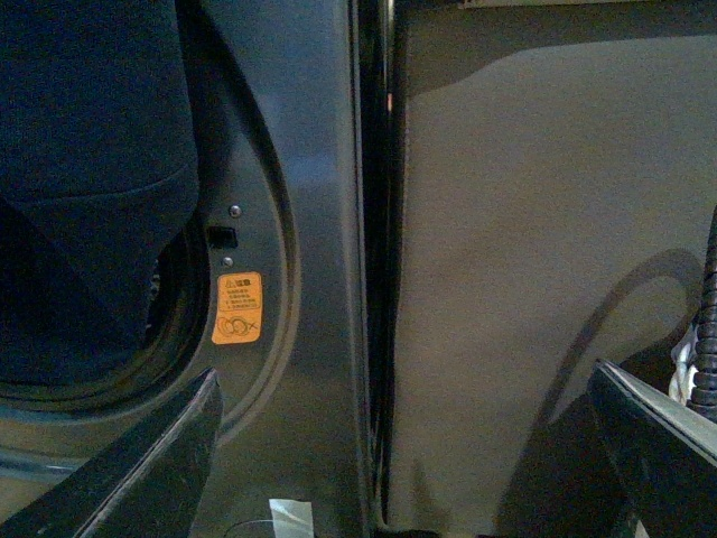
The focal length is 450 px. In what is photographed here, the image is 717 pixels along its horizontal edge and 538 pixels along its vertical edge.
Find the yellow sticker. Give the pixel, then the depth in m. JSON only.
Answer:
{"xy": [238, 307], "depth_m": 0.319}

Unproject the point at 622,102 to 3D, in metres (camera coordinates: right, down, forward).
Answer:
(0.145, -0.095, 0.244)

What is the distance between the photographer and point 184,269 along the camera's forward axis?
309 millimetres

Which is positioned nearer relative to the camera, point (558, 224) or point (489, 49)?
point (489, 49)

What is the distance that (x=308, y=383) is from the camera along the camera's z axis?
0.346 meters

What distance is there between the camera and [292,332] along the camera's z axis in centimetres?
32.3

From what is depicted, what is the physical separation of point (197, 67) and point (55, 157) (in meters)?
0.091

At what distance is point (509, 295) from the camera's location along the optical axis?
0.317 meters

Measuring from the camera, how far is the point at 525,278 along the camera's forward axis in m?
0.308

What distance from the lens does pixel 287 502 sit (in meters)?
0.427

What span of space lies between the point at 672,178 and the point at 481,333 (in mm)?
158

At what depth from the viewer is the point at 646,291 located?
11.98 inches

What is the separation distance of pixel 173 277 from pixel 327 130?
156 millimetres

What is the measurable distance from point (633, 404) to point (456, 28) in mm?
215

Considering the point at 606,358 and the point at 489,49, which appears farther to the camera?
the point at 606,358

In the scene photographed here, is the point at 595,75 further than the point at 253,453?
No

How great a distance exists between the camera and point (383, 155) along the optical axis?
28.5cm

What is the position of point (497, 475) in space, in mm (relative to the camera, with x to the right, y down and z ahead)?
(131, 190, 418)

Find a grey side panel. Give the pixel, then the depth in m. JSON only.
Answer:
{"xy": [527, 247], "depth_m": 0.296}
